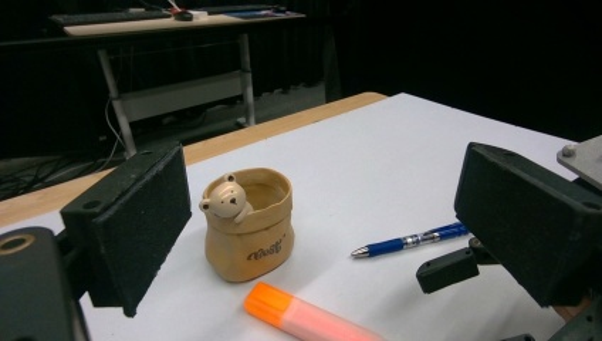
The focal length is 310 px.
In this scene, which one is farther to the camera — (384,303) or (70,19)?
(70,19)

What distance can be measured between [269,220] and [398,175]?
9.67 inches

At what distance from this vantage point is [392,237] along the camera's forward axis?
0.332 meters

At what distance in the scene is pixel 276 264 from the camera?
0.289 metres

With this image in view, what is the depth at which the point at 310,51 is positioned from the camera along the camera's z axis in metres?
2.713

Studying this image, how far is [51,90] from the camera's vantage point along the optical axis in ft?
4.802

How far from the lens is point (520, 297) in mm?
270

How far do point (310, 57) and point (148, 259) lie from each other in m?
2.856

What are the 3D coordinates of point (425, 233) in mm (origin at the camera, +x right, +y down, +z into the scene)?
(131, 66, 325)

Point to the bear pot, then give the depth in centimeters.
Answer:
(249,222), 24.9 centimeters

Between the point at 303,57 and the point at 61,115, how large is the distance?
71.93 inches

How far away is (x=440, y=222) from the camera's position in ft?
1.162

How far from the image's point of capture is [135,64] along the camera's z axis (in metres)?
1.806

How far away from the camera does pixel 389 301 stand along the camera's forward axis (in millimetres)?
267

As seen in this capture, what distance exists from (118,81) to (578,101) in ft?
6.533

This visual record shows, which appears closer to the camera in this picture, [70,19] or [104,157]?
[70,19]

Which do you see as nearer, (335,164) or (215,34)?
(335,164)

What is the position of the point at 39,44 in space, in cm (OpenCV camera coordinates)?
(-73.7, -35.5, 86.1)
